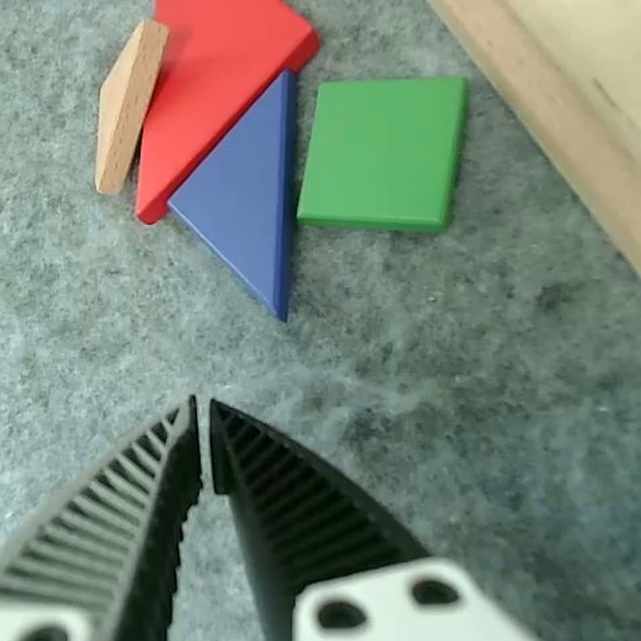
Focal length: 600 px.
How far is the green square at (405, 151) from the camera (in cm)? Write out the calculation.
True size ≈ 3.5 cm
Edges: (309, 146), (457, 155)
Size in pixels = √((457 - 309)² + (155 - 146)²) = 148 px
Depth = focal length · true size / size in pixels = 600 · 3.5 / 148 = 14.2 cm
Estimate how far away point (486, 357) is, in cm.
13.4
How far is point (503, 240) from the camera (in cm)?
13.7
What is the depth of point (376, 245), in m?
0.15
